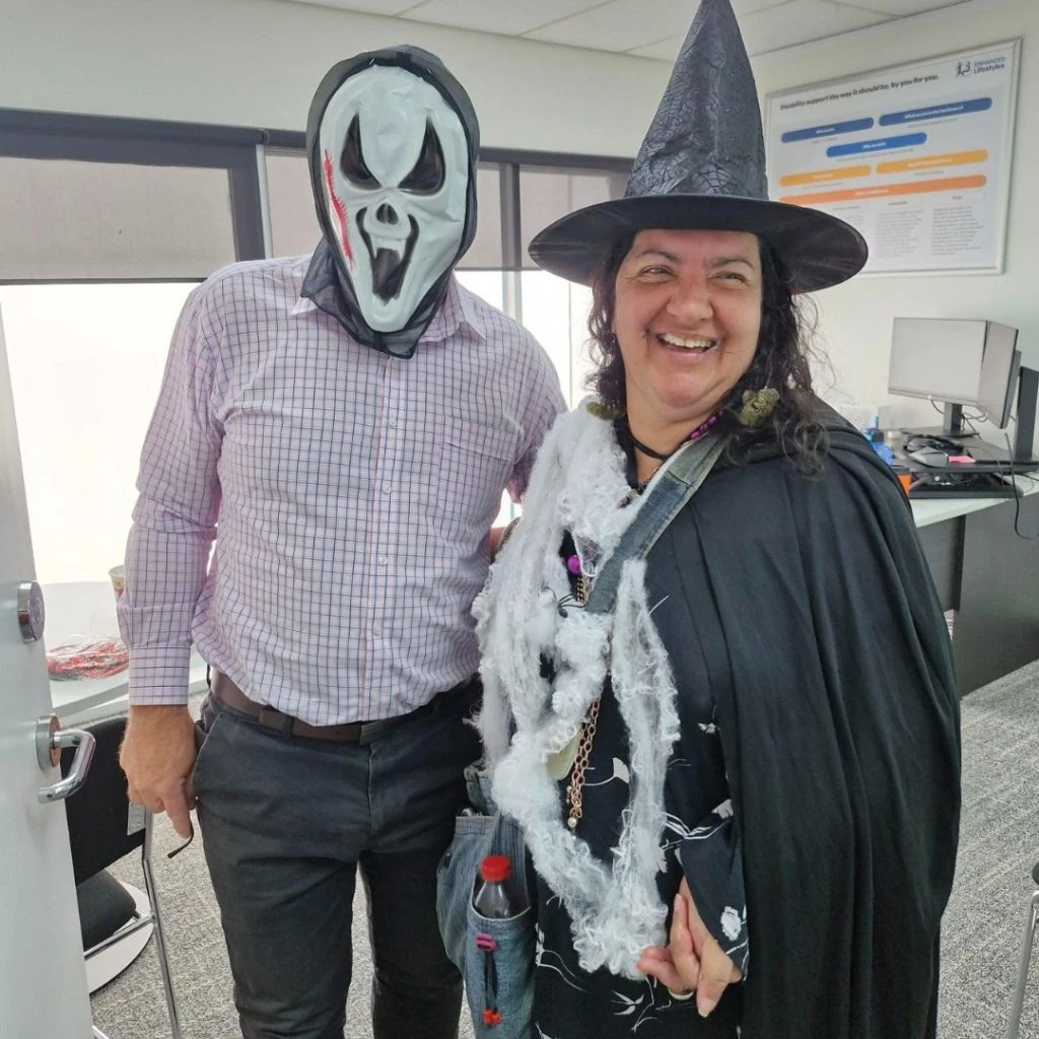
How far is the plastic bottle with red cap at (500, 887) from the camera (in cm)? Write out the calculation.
Endpoints: (497, 854), (497, 919)
True span ≈ 7.7 cm
Span in the image = 919 - 854 = 65 px
Focal length ≈ 940 px
Depth = focal length × true span / span in the image = 940 × 7.7 / 65 = 111.4 cm
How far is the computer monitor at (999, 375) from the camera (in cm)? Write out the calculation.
Endpoints: (1006, 325), (992, 424)
True span ≈ 35.7 cm
Span in the image = √((1006 - 992)² + (424 - 325)²) = 100 px
Depth = focal length × true span / span in the image = 940 × 35.7 / 100 = 335.6 cm
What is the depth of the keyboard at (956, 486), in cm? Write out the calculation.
Endpoints: (907, 489), (1017, 489)
True span ≈ 36.5 cm
Span in the image = 1017 - 907 = 110 px
Depth = focal length × true span / span in the image = 940 × 36.5 / 110 = 311.9 cm
